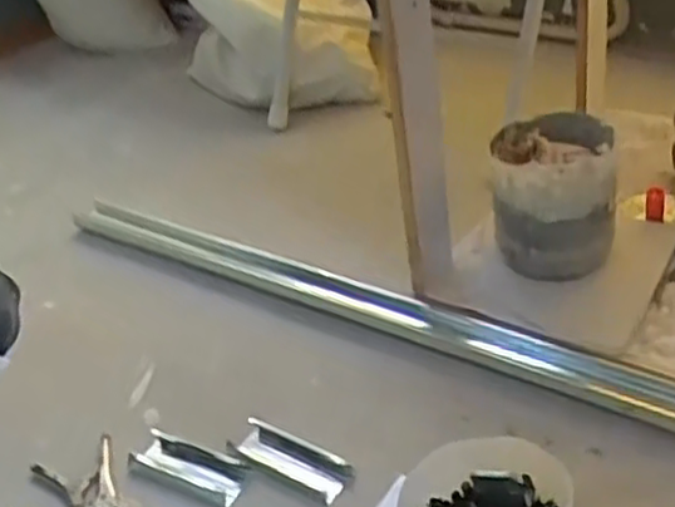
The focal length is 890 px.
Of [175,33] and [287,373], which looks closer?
[287,373]

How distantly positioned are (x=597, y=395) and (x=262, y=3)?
125.1 centimetres

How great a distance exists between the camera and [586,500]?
2.764 feet

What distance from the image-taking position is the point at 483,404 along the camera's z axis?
0.991 metres

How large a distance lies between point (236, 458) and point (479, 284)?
0.362 m

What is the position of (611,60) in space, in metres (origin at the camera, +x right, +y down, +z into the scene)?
(0.571, -0.401, 1.843)

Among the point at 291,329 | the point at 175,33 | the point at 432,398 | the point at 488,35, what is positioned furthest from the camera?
the point at 175,33

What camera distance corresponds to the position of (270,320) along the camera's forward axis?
1.181 m

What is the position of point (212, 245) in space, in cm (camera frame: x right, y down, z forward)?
(-17.8, -1.2, 129.1)

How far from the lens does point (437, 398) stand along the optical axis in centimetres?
101.4

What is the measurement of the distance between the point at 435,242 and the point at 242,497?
379 millimetres

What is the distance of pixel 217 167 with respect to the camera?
1769mm

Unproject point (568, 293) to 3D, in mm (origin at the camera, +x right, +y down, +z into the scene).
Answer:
(279, 48, 1066)

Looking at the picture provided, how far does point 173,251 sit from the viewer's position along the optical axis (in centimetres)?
132.4

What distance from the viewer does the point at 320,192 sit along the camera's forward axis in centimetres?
169.2

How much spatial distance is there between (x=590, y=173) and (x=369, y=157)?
0.607 meters

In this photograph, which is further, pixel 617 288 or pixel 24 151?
pixel 24 151

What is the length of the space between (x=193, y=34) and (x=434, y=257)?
1.085 m

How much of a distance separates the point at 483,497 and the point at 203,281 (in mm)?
587

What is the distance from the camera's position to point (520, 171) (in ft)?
3.351

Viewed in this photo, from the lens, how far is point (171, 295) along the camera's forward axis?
129.7 cm

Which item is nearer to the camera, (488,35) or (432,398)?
(432,398)

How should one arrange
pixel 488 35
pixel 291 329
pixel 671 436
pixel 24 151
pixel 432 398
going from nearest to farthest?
pixel 671 436 < pixel 432 398 < pixel 291 329 < pixel 488 35 < pixel 24 151
